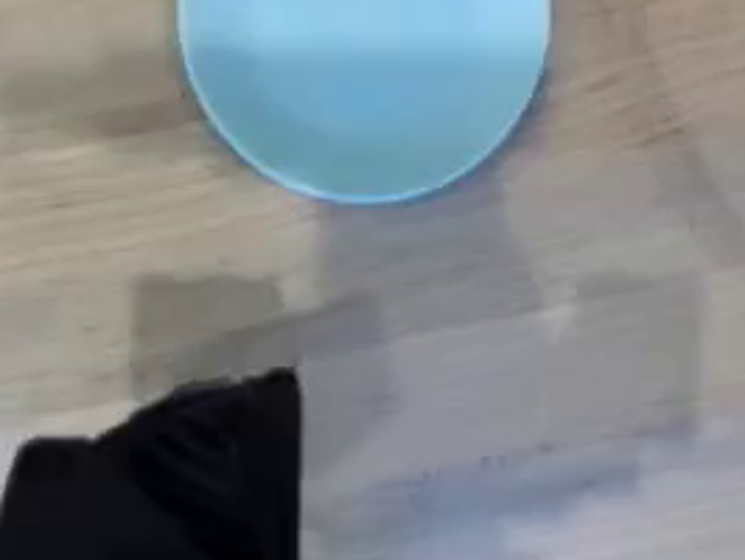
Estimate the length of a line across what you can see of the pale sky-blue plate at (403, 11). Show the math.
Physical size ≈ 11.3 cm
Endpoints: (180, 11), (547, 11)
Apparent size = 547 - 180 = 367 px
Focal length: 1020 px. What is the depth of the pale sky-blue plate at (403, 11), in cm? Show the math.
Distance from the camera = focal length × physical size / apparent size = 1020 × 11.3 / 367 = 31.4 cm
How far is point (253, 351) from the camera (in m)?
0.333
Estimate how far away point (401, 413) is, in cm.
33.9
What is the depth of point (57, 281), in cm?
32.6
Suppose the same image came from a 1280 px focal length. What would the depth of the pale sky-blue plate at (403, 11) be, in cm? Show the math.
Distance from the camera = focal length × physical size / apparent size = 1280 × 11.3 / 367 = 39.4 cm
